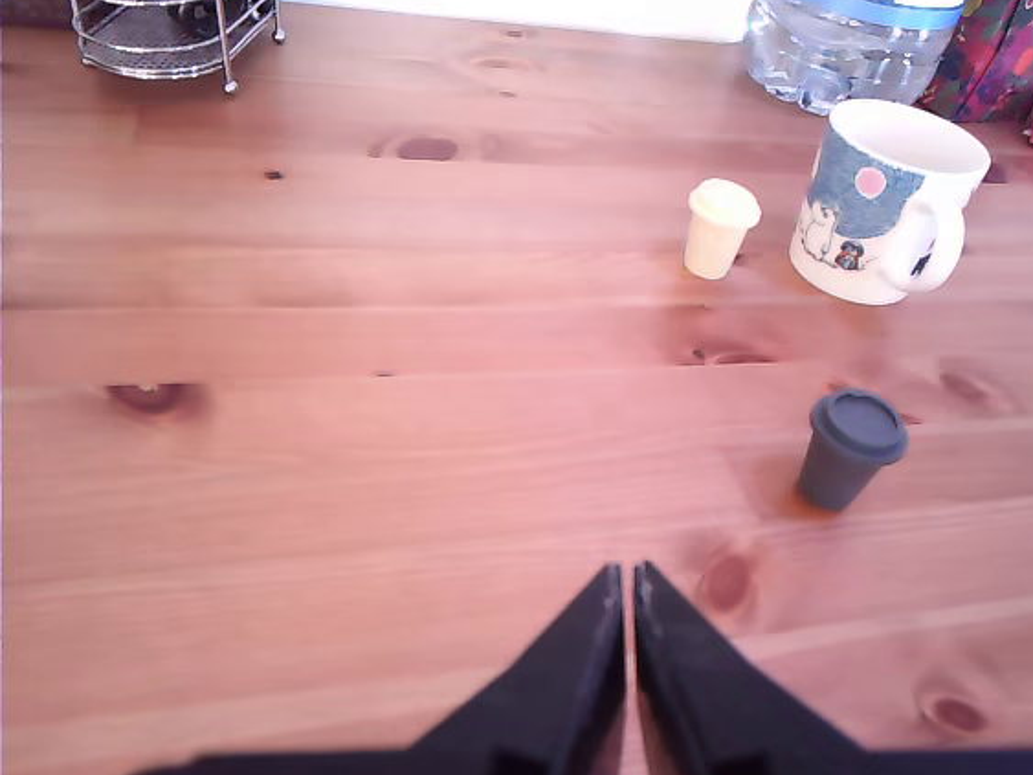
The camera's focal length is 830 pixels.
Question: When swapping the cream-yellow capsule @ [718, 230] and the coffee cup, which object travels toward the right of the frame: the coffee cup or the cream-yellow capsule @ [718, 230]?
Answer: The cream-yellow capsule

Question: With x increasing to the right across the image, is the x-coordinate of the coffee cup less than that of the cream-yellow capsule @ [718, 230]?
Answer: No

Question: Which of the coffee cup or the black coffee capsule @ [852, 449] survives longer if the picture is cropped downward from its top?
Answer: The black coffee capsule

